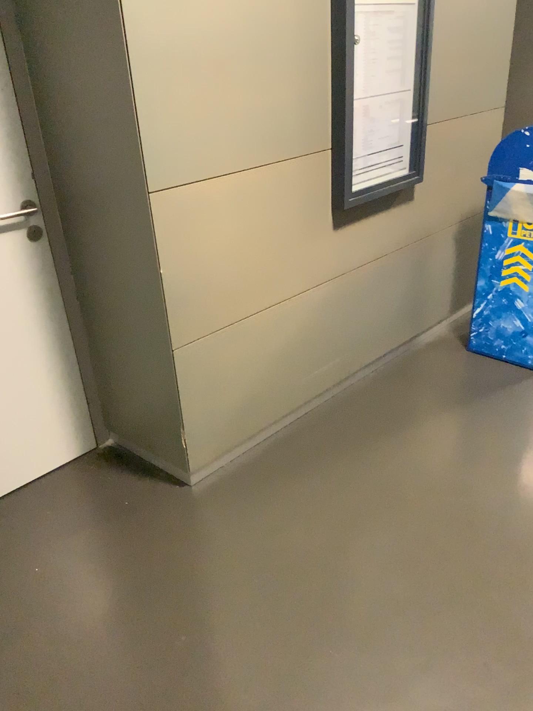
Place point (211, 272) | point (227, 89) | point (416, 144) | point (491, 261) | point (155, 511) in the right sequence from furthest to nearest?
point (491, 261)
point (416, 144)
point (155, 511)
point (211, 272)
point (227, 89)

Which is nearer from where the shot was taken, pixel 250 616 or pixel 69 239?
pixel 250 616

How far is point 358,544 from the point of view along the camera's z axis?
1.90 meters

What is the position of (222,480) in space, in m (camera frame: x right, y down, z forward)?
(-0.16, 0.50, 2.23)

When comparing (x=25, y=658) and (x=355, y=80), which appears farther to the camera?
(x=355, y=80)

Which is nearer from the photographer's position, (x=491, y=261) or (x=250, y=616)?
(x=250, y=616)

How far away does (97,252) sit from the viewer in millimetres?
1975

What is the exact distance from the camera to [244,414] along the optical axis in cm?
230

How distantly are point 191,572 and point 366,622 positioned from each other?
547 mm

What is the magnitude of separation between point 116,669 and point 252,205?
1437 millimetres

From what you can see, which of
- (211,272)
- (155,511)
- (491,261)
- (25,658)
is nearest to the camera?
(25,658)

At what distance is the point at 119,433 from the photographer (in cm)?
240

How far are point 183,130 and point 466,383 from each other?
1739mm

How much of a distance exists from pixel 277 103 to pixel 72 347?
44.8 inches

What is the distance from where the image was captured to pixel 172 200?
5.74 feet

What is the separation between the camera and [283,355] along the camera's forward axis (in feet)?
7.72

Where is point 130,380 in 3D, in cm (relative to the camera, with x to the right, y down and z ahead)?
(-49, 12, 215)

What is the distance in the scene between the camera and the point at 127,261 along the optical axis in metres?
1.87

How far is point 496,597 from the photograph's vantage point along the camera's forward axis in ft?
5.57

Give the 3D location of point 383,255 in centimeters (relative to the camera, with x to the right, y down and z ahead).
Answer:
(52, -41, 263)

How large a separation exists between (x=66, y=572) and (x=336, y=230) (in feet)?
5.08

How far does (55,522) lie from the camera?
206 cm

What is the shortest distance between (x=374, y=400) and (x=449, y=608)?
110 centimetres
